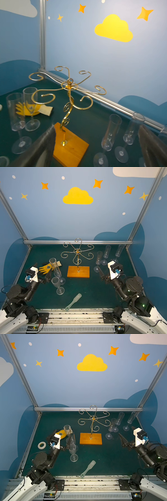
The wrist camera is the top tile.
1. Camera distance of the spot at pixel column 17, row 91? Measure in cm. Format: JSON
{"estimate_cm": 80.9}
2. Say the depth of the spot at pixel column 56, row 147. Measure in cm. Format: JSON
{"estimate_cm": 46.5}
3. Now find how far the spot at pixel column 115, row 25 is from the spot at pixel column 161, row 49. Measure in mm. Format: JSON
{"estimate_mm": 290}
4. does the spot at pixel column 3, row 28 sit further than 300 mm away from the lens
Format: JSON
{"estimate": true}
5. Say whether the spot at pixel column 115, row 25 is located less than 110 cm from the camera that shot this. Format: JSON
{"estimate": true}
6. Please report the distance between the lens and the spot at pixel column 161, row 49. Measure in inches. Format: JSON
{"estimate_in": 17.5}
